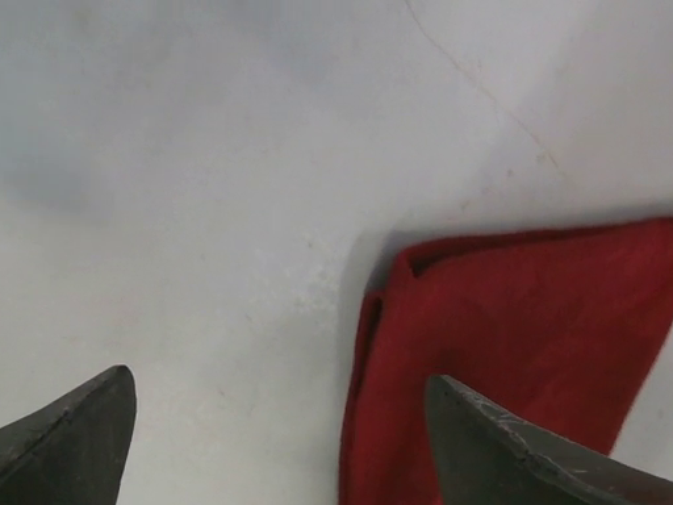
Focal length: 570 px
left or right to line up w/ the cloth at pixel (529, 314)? Right, that's it.
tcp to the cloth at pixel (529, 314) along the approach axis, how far 0.109 m more.
